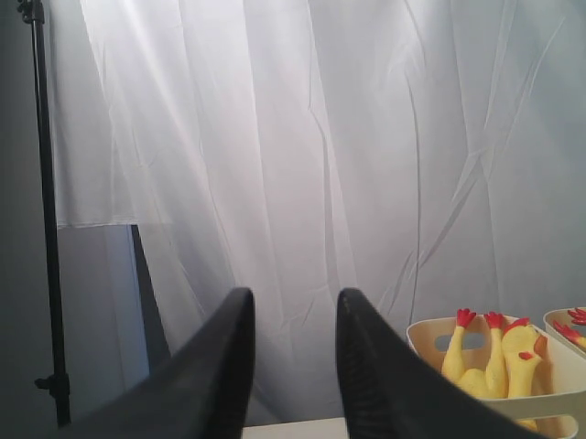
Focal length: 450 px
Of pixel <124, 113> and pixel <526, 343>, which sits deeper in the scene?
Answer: pixel <124, 113>
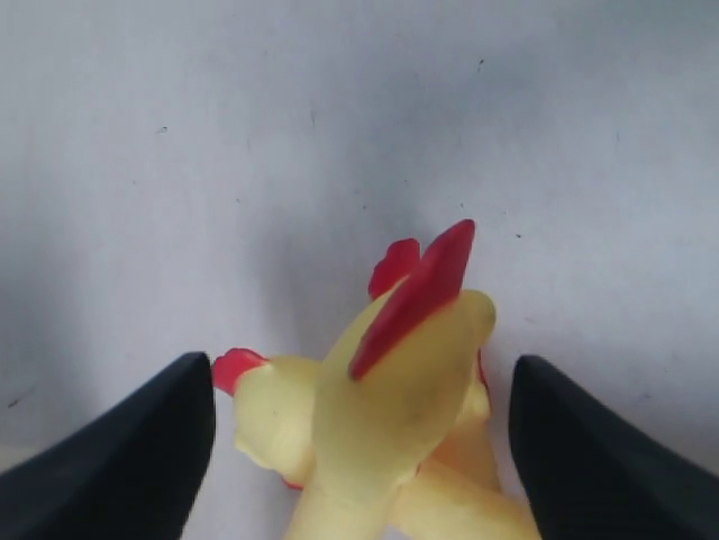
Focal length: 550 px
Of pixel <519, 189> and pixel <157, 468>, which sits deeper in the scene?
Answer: pixel <519, 189>
